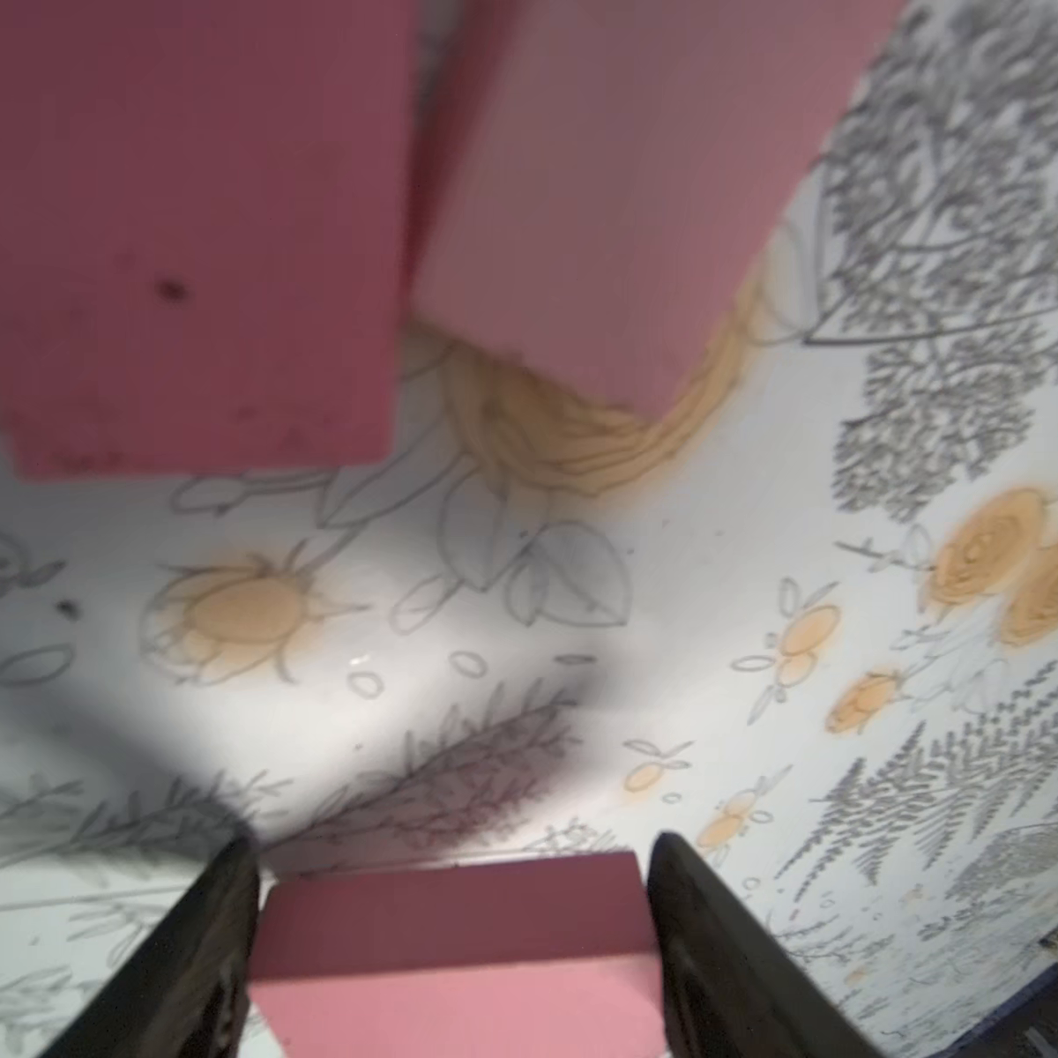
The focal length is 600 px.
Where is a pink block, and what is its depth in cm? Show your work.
Pixel: (492, 960)
Edges: (250, 983), (657, 953)
Span in pixels = sqrt((657 - 250)**2 + (983 - 953)**2) = 408 px
Physical span ~ 6.0 cm
Distance from the camera = focal length * physical span / span in pixels = 600 * 6.0 / 408 = 8.8 cm
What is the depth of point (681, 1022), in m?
0.084
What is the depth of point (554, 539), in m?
0.082
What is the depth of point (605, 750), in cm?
11.3
